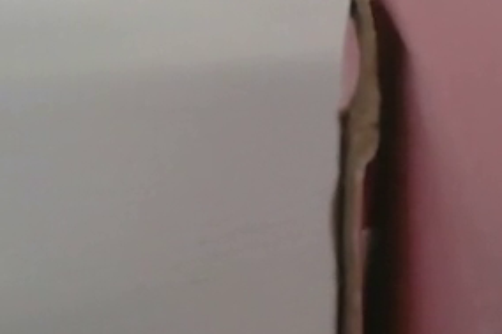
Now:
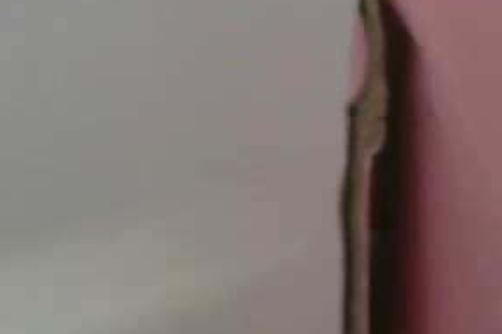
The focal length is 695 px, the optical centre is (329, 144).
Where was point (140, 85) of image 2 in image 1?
[63, 140]
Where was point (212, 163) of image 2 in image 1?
[148, 234]
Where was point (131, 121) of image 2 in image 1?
[44, 180]
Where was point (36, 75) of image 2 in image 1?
out of view
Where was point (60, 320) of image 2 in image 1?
out of view
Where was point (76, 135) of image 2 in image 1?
out of view
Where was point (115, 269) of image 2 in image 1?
out of view
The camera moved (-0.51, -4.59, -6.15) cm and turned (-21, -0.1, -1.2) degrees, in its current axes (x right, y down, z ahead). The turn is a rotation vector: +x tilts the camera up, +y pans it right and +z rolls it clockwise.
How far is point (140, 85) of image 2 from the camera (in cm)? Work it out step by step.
Same point in image 1: (63, 140)
Lens distortion: small
Corrected for the turn = (63, 140) rotated by (21, 0.1, 1.2) degrees = (47, -134)
Shift in y = -134 - 85 = -219 px
Pixels from centre = -134 - 144 = -278 px
Depth = (focal length · move down - pixels from centre · move ahead) / shift = (695 · (-4.59) - (-278) · (-6.15)) / (-219) = (-3190.05 - 1709.7) / (-219) = -4899.75 / (-219) = 22.4 cm
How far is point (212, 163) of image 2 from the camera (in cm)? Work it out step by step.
Same point in image 1: (148, 234)
Lens distortion: small
Corrected for the turn = (148, 234) rotated by (21, 0.1, 1.2) degrees = (146, -28)
Shift in y = -28 - 163 = -191 px
Pixels from centre = -28 - 144 = -172 px
Depth = (focal length · move down - pixels from centre · move ahead) / shift = (695 · (-4.59) - (-172) · (-6.15)) / (-191) = (-3190.05 - 1057.8) / (-191) = -4247.85 / (-191) = 22.2 cm
